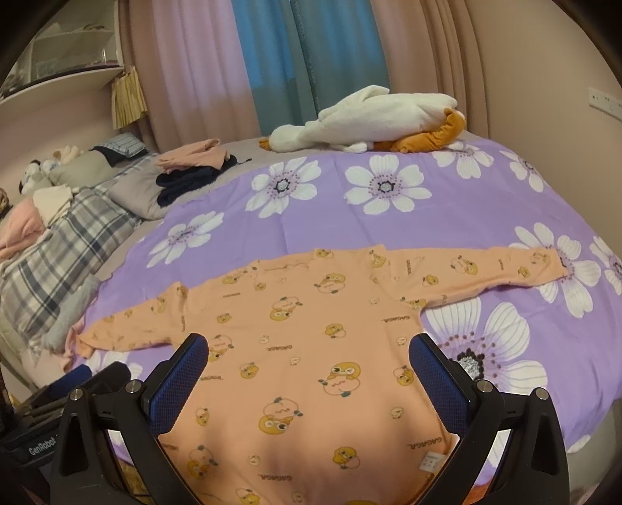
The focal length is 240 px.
[request] At what distance from the camera does point (165,251) appear?
A) 2416 millimeters
B) 1173 millimeters
C) 570 millimeters
[reply] C
[request] Judging from the image, how far is point (168,169) from point (352,454)?
A) 942 millimeters
B) 455 millimeters
[reply] A
[request] Given 80 millimeters, is point (301,471) nearer the camera than that?
A) No
B) Yes
[reply] A
[request] Which object, point (180,206) or point (352,454), has more distance to the camera?
A) point (352,454)
B) point (180,206)
[reply] B
[request] How far does the camera sit from point (458,213)?
A) 445 millimeters
B) 728 millimeters
C) 1191 millimeters
[reply] A
[request] depth of point (420,351)
A) 62 millimeters
B) 141 millimeters
C) 94 millimeters
[reply] C
[request] If I'm looking through this camera, how far away is point (168,169)?
A) 372 millimeters
B) 718 millimeters
[reply] B
